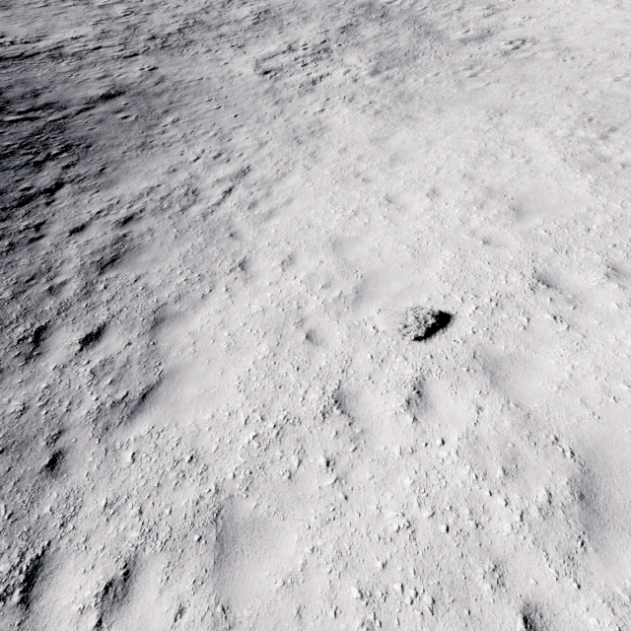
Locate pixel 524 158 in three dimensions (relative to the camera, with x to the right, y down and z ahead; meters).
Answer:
(5.52, -4.16, 8.35)

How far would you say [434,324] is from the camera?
523cm

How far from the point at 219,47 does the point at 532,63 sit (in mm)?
18251

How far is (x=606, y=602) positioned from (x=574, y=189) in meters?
7.55

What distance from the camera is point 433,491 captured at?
3699 millimetres

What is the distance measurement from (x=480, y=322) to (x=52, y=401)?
7056 millimetres

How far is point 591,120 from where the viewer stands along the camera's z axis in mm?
8914

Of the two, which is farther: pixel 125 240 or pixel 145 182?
pixel 145 182

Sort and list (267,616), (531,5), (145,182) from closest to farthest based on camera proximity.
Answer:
(267,616), (145,182), (531,5)

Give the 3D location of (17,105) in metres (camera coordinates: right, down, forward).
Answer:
(-12.75, -9.00, 13.48)

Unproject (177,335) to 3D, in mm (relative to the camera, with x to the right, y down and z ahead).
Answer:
(-2616, 384, 6000)

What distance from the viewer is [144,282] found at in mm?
7023

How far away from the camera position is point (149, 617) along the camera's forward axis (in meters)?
3.26

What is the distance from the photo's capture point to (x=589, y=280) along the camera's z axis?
17.5 feet

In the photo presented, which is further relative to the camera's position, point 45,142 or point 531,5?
point 531,5

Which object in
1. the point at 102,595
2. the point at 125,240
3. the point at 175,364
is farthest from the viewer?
the point at 125,240

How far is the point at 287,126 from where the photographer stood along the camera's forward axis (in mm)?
12758

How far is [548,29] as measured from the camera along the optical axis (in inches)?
653

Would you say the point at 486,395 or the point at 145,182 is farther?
the point at 145,182

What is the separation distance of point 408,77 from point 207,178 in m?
11.4

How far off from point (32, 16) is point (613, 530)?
40.3 m

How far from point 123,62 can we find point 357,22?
1736 cm

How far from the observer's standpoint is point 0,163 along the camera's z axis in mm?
10305
